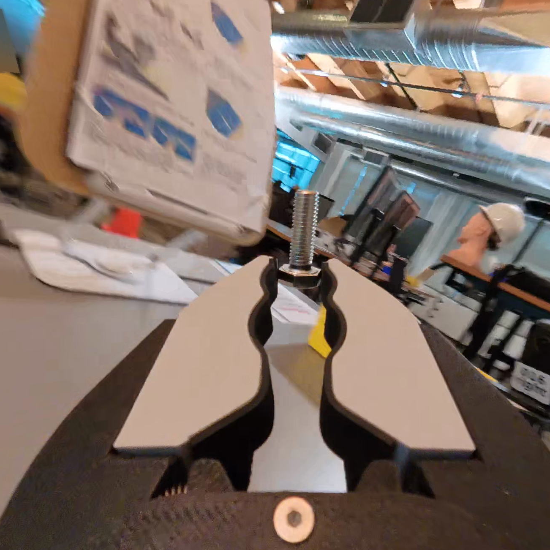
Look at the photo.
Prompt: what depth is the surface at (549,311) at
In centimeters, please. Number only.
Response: 141.9

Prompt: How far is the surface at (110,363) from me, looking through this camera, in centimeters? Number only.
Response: 33.2

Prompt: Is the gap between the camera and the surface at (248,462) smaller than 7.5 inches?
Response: No.

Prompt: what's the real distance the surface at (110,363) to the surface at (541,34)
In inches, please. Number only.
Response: 125.0

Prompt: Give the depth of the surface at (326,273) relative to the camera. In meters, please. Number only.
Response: 0.117

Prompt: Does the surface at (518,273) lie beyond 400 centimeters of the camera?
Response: No.

